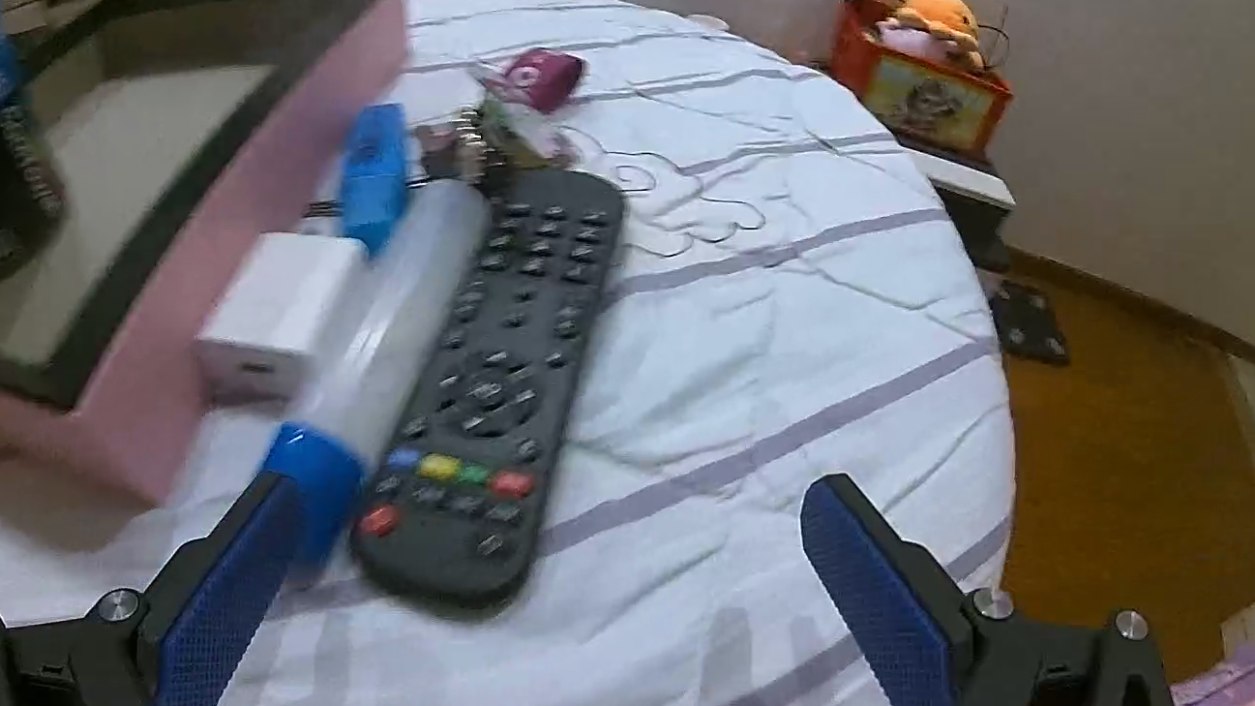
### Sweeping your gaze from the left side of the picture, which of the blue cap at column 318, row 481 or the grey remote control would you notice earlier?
The blue cap.

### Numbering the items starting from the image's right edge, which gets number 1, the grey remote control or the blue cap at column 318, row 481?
The grey remote control.

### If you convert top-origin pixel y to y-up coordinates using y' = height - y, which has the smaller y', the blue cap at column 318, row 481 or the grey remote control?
The blue cap.

